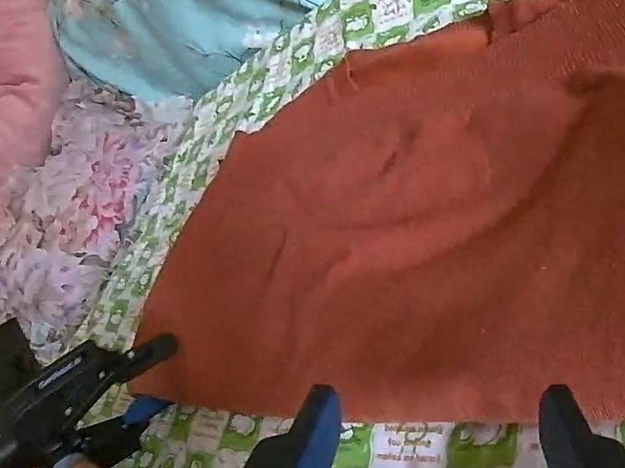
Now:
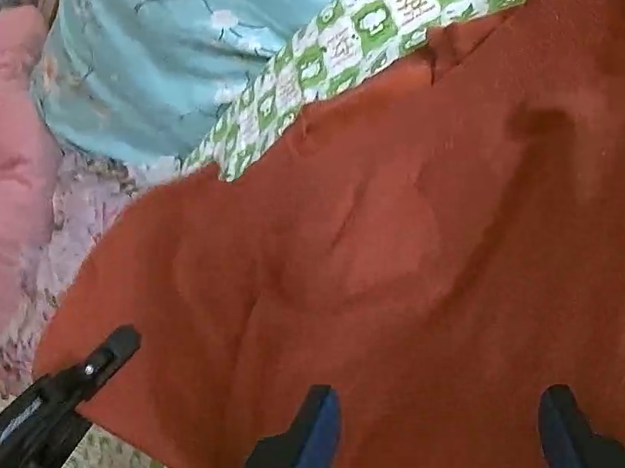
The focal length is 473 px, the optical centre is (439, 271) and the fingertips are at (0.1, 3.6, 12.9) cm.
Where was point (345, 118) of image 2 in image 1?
[393, 68]
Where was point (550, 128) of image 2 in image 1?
[603, 90]
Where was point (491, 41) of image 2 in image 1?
[549, 16]
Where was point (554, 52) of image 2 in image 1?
[610, 31]
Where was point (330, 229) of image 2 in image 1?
[376, 162]
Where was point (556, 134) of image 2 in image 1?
[609, 95]
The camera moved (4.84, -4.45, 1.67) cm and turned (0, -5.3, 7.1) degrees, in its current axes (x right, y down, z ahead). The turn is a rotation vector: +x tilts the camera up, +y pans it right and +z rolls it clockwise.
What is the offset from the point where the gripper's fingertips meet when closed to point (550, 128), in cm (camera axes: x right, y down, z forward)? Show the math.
In image 1: (603, 90)
Lens distortion: too large to triangulate
Depth by eye ≈ 20.8 cm
Right of the camera ≈ 5.1 cm
Down from the camera ≈ -6.6 cm
Offset = (right, down, depth) - fingertips = (5.1, -6.6, 20.8) - (0.1, 3.6, 12.9) = (5.0, -10.2, 7.9) cm
Would the fingertips close on that exact spot? no
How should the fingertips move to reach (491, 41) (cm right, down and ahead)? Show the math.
In image 1: (549, 16)
Lens distortion: too large to triangulate
Depth by eye ≈ 25.5 cm
Right of the camera ≈ 3.0 cm
Down from the camera ≈ -13.6 cm
Offset = (right, down, depth) - fingertips = (3.0, -13.6, 25.5) - (0.1, 3.6, 12.9) = (2.9, -17.2, 12.6) cm
Would the fingertips close on that exact spot? no
